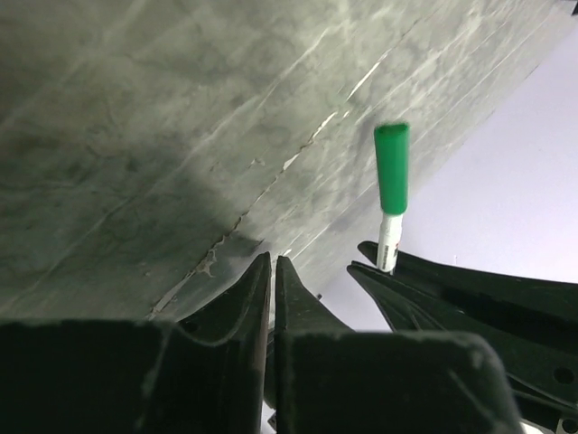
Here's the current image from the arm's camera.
Q1. How wide does the hand have to open to take the green cap? Use centimetres.
A1. 1.1

